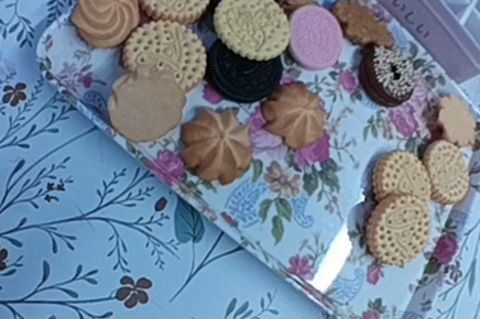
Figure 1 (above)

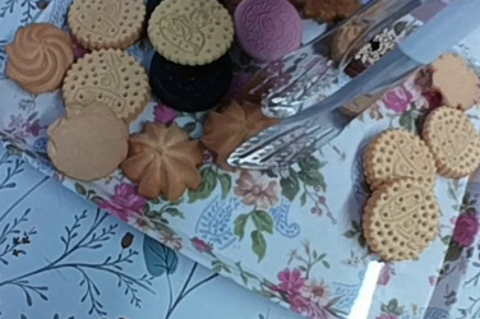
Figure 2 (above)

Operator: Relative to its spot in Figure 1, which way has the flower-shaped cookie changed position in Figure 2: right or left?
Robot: left
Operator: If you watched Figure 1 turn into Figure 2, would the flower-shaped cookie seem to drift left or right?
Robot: left
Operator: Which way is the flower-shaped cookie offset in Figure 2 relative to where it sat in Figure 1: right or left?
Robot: left
